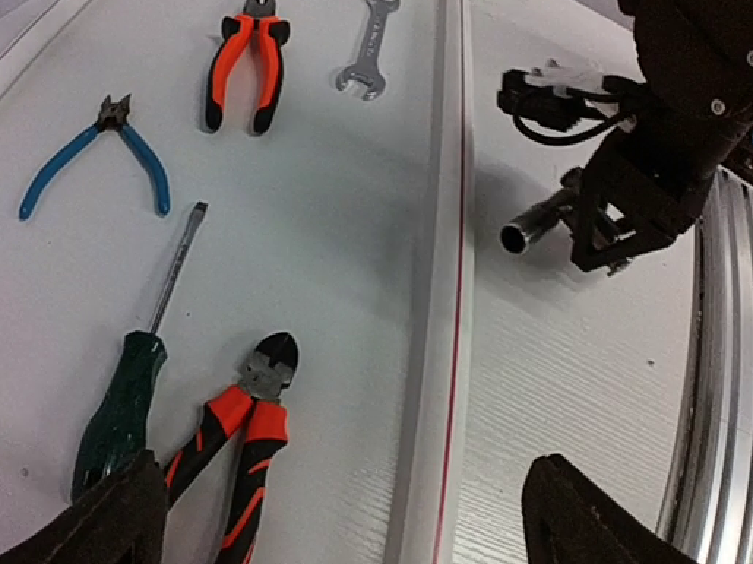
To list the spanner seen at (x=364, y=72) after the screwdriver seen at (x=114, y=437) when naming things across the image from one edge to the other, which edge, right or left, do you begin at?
Left
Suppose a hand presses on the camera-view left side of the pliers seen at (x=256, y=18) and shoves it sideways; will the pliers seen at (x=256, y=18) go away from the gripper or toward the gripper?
Toward the gripper
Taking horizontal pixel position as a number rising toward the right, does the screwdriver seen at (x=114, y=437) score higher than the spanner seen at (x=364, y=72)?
No
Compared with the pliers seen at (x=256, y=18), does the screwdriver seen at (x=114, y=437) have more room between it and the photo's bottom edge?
No
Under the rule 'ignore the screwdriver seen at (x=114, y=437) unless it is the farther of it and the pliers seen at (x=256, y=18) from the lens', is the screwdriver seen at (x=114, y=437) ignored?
Yes
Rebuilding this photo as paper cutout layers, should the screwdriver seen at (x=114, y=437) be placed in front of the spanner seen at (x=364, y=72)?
Yes
